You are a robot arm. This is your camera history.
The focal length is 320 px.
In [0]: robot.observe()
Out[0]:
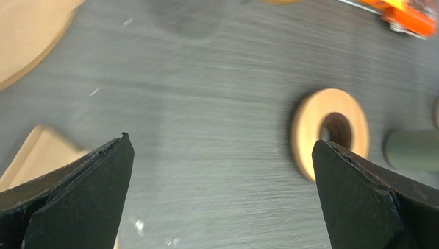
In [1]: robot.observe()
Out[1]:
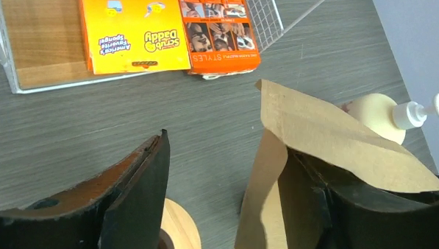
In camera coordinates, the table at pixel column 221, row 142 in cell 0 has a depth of 34 cm.
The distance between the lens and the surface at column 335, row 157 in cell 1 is 12 cm.
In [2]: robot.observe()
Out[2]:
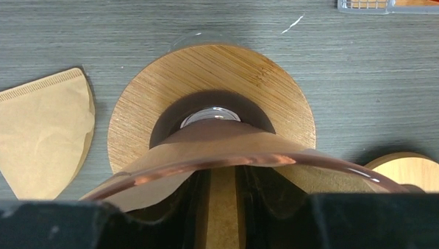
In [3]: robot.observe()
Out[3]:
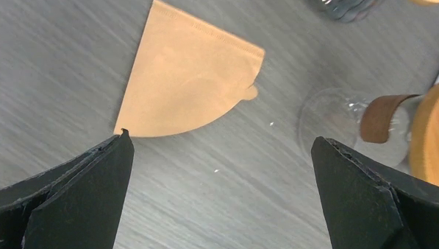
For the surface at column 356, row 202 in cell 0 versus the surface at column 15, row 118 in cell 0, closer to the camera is the surface at column 356, row 202 in cell 0.
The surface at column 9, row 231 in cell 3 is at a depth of 7 cm.
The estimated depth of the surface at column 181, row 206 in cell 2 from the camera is 7 cm.
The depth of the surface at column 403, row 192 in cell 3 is 8 cm.
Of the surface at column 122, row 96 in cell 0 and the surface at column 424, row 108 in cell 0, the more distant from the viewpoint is the surface at column 424, row 108 in cell 0.
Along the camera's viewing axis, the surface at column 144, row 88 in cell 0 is 30 cm out.
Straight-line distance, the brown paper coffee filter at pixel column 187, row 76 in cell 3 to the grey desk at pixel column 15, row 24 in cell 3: 13 cm.
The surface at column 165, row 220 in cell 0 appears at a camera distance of 31 cm.
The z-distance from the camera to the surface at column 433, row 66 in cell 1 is 58 cm.
